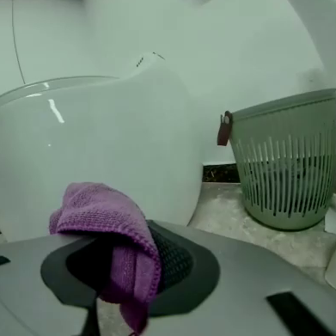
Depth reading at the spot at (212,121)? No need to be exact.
Roughly 25 in.
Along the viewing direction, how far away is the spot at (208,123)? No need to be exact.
Roughly 25 in.
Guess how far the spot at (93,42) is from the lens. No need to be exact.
Roughly 32 in.
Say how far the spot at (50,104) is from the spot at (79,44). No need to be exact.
Roughly 56 in.
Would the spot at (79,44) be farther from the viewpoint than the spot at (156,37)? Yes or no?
Yes.
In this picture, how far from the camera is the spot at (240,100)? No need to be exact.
Roughly 20 in.
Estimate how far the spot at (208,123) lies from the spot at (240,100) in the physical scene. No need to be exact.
Roughly 7 in.
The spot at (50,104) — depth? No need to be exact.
Roughly 5 in.
